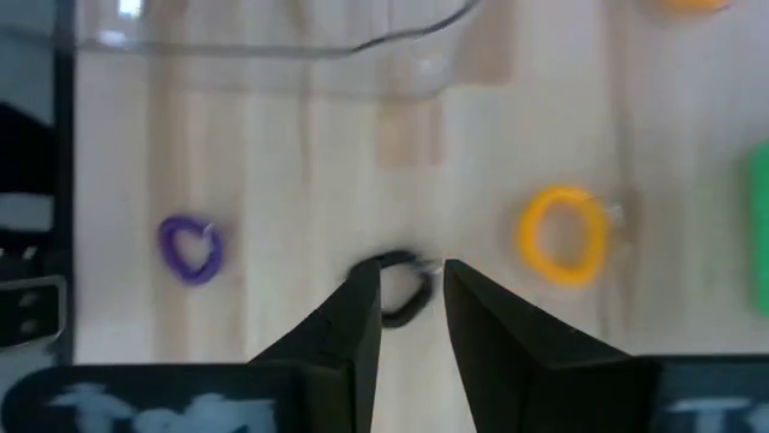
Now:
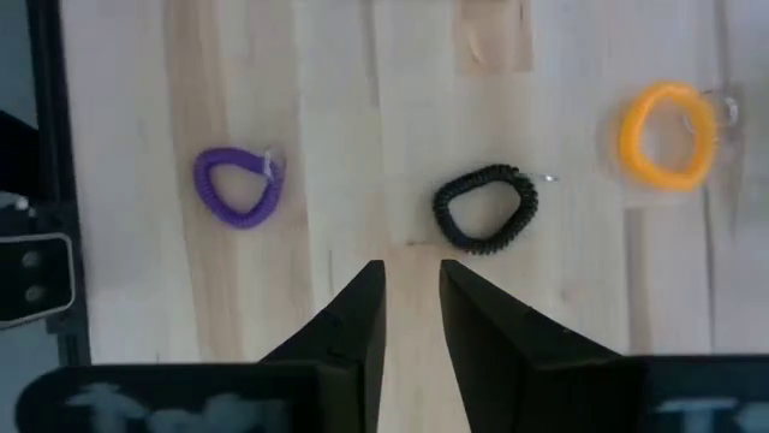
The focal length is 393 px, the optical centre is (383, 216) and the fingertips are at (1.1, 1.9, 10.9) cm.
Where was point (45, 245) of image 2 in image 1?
[41, 288]
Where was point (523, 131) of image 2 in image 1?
[430, 218]
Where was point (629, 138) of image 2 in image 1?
[524, 235]
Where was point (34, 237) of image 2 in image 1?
[34, 281]
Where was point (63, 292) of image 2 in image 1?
[52, 325]
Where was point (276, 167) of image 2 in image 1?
[219, 235]
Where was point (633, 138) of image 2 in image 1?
[527, 236]
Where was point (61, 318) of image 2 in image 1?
[48, 345]
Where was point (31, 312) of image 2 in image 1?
[24, 340]
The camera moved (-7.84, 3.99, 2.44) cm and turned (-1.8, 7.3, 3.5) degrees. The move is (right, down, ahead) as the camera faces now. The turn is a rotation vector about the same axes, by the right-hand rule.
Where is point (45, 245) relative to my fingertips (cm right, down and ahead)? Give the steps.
Match in image 1: (41, 288)
Lens distortion: small
Without the rotation = (41, 288) rotated by (1.8, -7.3, -3.5) degrees = (-50, 309)
Shift in x = -50 − 45 = -95 px
Pixels from centre = -50 − 383 = -433 px
Depth = (focal length × move right − pixels from centre × move ahead) ÷ shift = (393 × (-7.84) − (-433) × 2.44) ÷ (-95) = (-3081.12 − (-1056.52)) ÷ (-95) = -2024.6 ÷ (-95) = 21.3 cm
Right of the camera ≈ -18.7 cm
Down from the camera ≈ 1.6 cm
From the fingertips = (right, down, depth) − fingertips = (-18.7, 1.6, 21.3) − (1.1, 1.9, 10.9) = (-19.8, -0.3, 10.4) cm
Between the fingers? no
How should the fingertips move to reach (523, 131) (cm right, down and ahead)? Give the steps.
Match in image 1: (430, 218)
Lens distortion: small
Without the rotation = (430, 218) rotated by (1.8, -7.3, -3.5) degrees = (379, 204)
Shift in x = 379 − 523 = -144 px
Pixels from centre = 379 − 383 = -4 px
Depth = (focal length × move right − pixels from centre × move ahead) ÷ shift = (393 × (-7.84) − (-4) × 2.44) ÷ (-144) = (-3081.12 − (-9.76)) ÷ (-144) = -3071.36 ÷ (-144) = 21.3 cm
Right of the camera = (x − centre x) × depth ÷ focal length = (523 − 383) × 21.3 ÷ 393 = 7.6 cm
Down from the camera = (y − centre y) × depth ÷ focal length = (131 − 216) × 21.3 ÷ 393 = -4.6 cm
From the fingertips = (right, down, depth) − fingertips = (7.6, -4.6, 21.3) − (1.1, 1.9, 10.9) = (6.5, -6.5, 10.4) cm
Between the fingers? no
